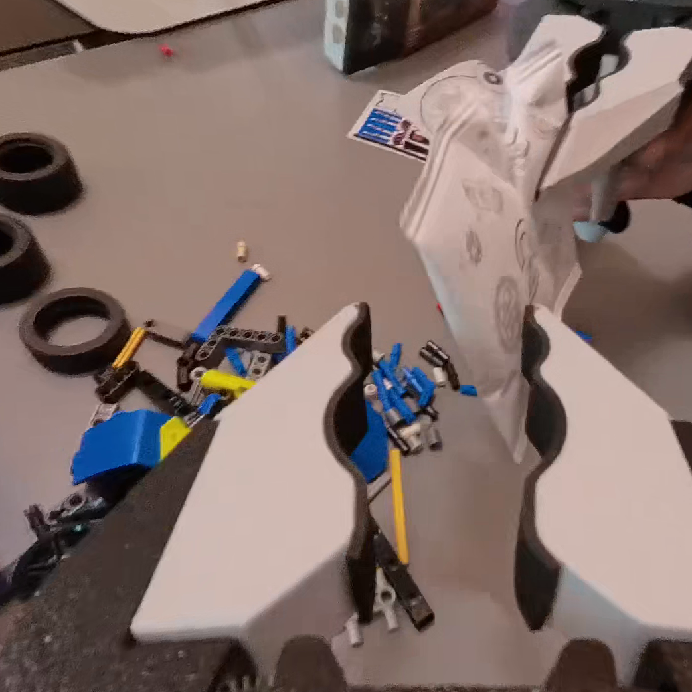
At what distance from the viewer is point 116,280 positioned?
318mm

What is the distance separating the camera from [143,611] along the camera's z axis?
69 millimetres

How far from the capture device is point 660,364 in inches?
12.24

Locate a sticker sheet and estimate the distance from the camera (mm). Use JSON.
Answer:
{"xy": [392, 129], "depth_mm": 433}

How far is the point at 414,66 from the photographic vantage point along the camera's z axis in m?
0.496

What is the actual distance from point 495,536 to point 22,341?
234 millimetres

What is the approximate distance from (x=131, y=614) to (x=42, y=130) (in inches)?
15.36

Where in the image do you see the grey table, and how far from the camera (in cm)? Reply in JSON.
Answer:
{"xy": [226, 157], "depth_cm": 39.0}

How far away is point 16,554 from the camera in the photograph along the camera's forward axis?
0.762ft

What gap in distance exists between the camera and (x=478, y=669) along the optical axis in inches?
8.21

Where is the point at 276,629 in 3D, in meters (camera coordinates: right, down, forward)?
(-0.008, 0.034, 0.065)

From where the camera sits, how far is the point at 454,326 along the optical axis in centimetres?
13.3

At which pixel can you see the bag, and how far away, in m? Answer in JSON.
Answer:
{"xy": [488, 225], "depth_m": 0.137}

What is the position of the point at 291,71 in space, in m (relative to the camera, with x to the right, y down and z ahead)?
(-0.037, -0.223, 0.463)

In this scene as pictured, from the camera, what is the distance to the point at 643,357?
1.028 feet
